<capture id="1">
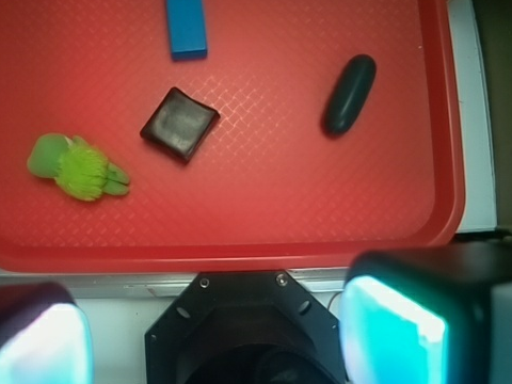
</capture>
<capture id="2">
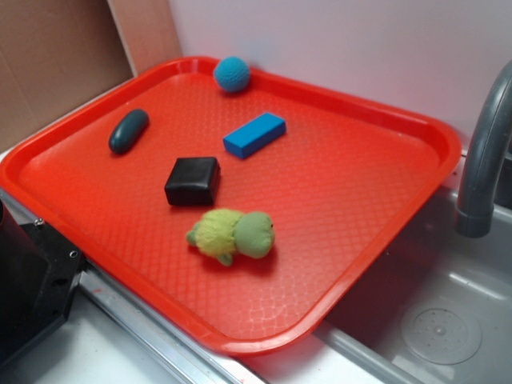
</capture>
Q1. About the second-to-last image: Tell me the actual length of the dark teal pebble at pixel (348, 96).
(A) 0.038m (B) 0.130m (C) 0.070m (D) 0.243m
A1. (C)

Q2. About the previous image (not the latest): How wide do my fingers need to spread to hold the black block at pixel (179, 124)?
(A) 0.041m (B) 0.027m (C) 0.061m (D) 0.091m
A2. (A)

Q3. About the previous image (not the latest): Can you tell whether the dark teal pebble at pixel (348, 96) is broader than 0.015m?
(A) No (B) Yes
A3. (B)

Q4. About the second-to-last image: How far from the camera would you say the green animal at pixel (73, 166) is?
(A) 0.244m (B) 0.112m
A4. (A)

